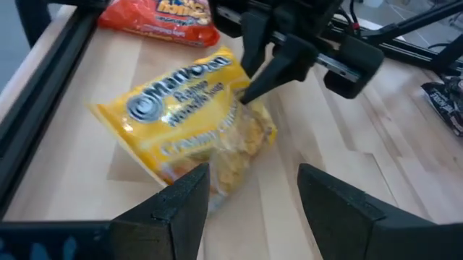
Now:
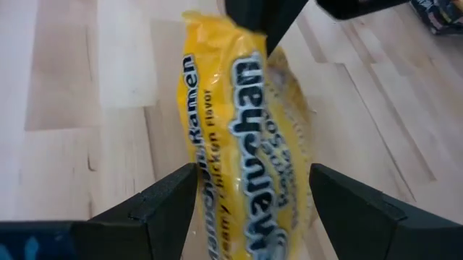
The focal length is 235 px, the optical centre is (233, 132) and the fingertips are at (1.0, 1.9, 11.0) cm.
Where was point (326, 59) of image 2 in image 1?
[356, 148]
